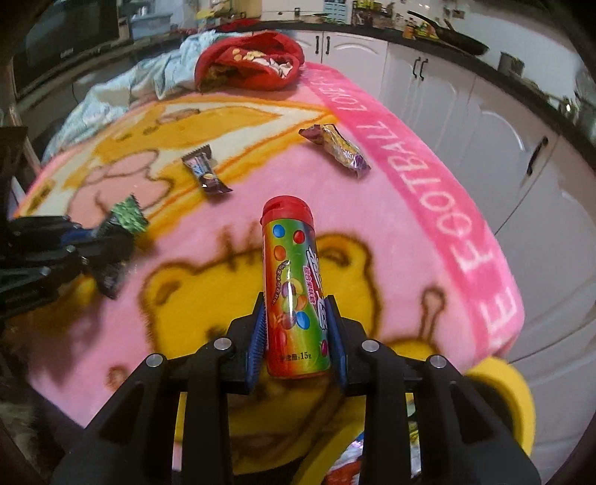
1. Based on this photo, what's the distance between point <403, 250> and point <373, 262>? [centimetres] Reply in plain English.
About 2.8 cm apart.
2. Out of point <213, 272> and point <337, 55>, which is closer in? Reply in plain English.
Point <213, 272> sits closer.
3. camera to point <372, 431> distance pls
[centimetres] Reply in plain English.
About 4.3 cm.
